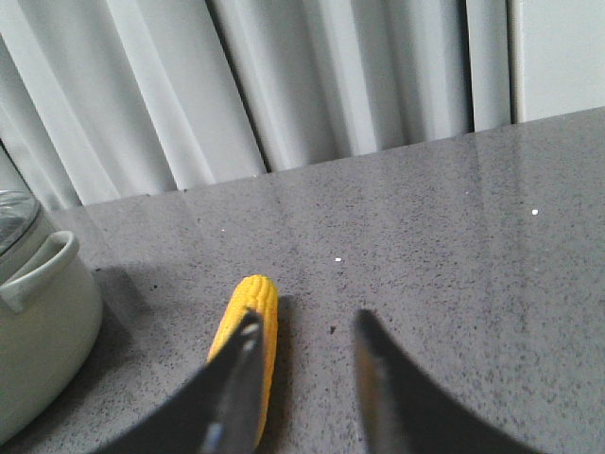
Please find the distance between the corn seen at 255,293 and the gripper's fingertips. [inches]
It's 10.7 in.
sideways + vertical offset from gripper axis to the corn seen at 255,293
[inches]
You'd move 1.5 in to the left and 4.8 in down.
